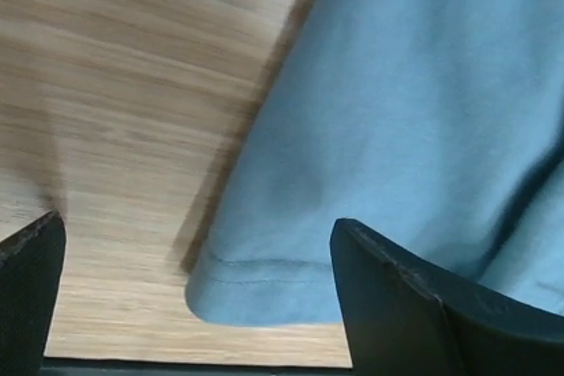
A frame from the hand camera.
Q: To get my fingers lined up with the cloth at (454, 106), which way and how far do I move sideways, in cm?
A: Right: 7.1 cm.
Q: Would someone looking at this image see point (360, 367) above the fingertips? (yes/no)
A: No.
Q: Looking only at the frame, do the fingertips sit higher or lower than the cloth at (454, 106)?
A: Lower.
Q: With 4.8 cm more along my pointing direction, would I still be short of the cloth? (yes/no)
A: No.
